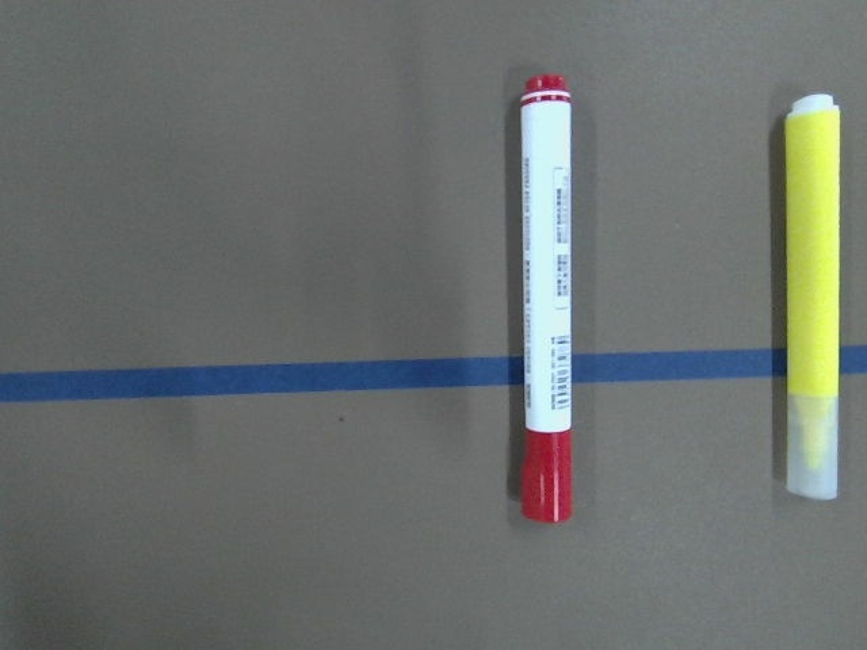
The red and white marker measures 0.014 m across.
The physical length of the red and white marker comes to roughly 0.146 m.
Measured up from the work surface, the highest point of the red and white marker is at 0.016 m.
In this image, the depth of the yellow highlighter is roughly 0.202 m.
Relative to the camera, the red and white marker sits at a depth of 0.210 m.
